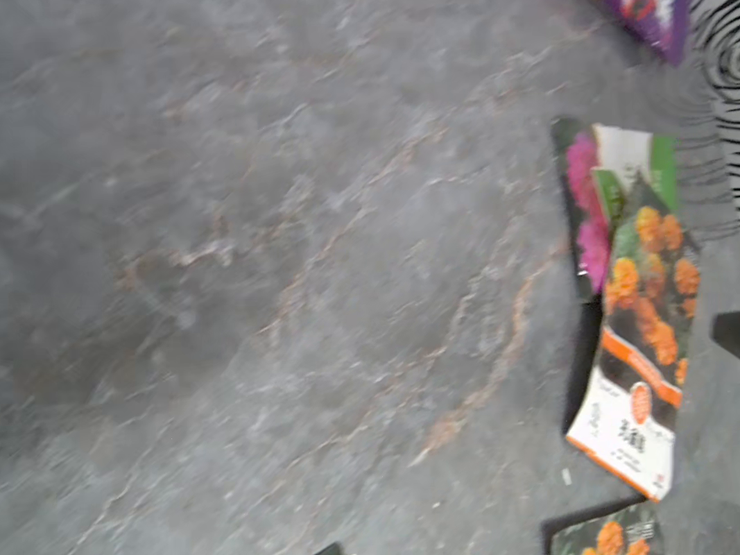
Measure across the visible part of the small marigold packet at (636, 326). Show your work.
Real size ≈ 18.0 cm
Edges: (616, 474), (656, 187)
Apparent size = √((656 - 616)² + (474 - 187)²) = 290 px
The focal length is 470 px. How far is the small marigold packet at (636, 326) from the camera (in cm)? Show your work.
Distance from the camera = focal length · real size / apparent size = 470 · 18.0 / 290 = 29.2 cm
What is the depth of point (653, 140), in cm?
34.3
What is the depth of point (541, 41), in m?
0.28
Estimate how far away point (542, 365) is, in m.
0.25
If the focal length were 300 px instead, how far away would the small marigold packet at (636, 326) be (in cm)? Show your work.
Distance from the camera = focal length · real size / apparent size = 300 · 18.0 / 290 = 18.6 cm
